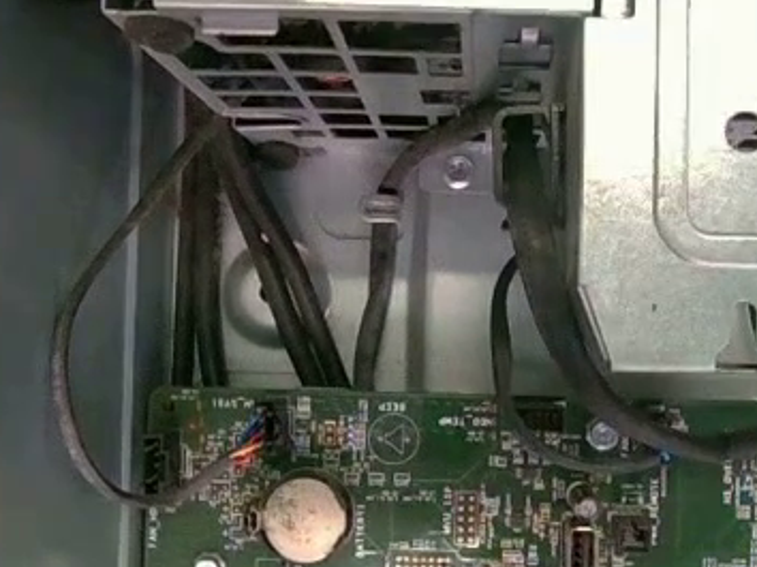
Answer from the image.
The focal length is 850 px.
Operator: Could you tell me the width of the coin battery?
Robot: 0.021 m
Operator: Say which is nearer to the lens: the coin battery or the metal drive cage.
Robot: the metal drive cage
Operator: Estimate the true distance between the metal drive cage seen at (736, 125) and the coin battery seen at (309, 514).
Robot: 0.130 m
